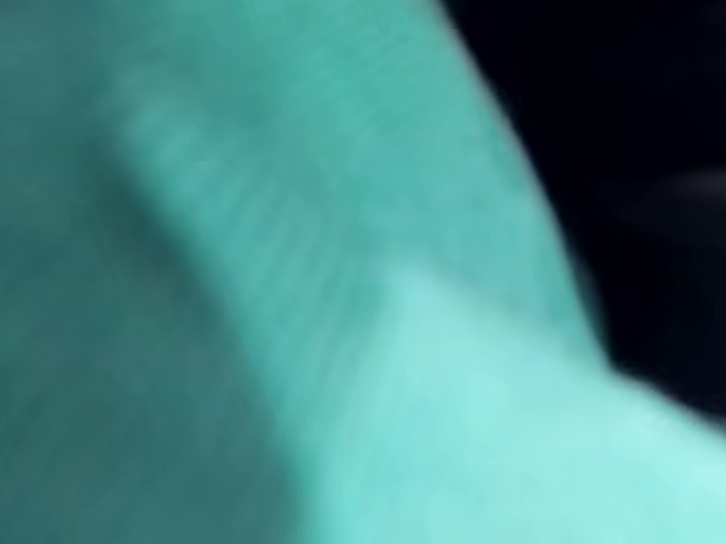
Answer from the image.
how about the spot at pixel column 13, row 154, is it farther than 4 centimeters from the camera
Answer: Yes.
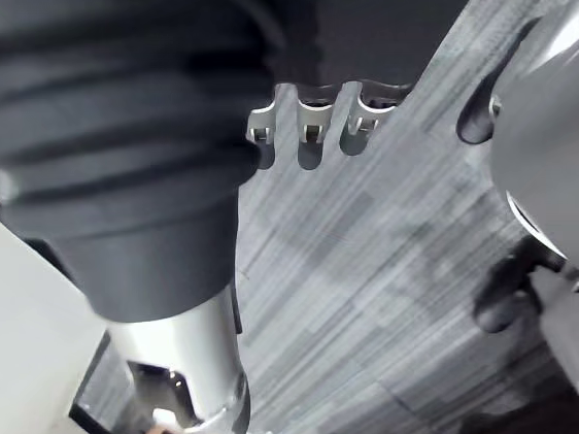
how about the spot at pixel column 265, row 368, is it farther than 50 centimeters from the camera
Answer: Yes.
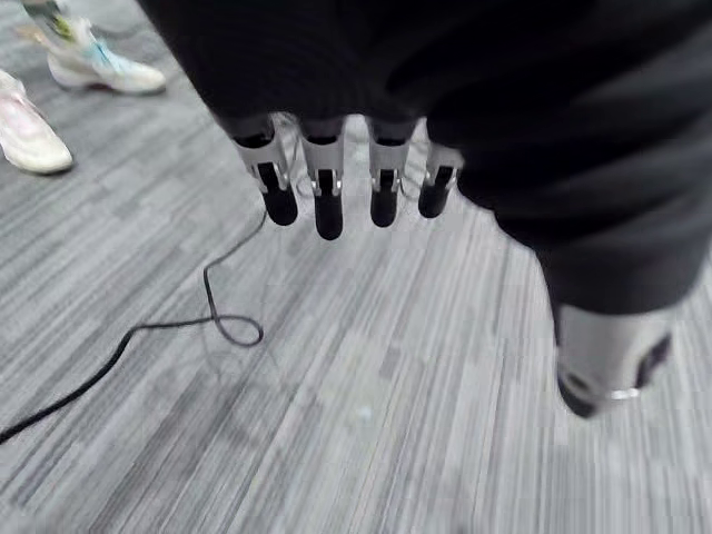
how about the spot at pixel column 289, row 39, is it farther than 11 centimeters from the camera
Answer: No.
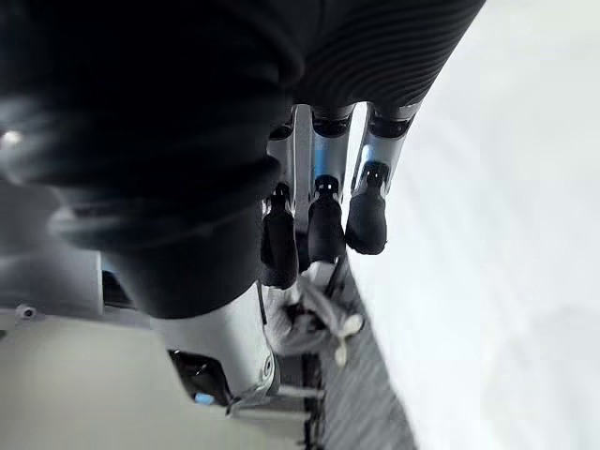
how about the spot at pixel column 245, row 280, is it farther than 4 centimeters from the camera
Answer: Yes.
